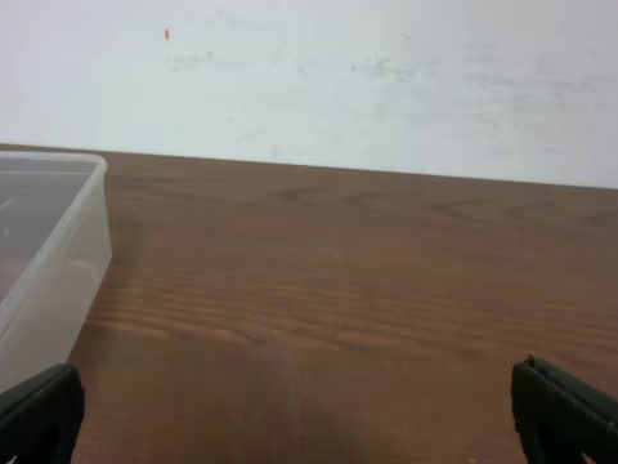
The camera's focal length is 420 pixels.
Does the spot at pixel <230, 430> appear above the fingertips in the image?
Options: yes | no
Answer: no
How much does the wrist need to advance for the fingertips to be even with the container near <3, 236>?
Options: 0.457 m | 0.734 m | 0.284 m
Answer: 0.284 m
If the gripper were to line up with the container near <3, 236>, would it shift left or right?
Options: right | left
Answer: left
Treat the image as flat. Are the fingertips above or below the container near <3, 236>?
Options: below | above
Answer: below
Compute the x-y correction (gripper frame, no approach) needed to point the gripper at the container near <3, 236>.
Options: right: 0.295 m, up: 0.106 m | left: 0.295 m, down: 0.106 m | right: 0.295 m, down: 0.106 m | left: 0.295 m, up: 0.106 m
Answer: left: 0.295 m, down: 0.106 m
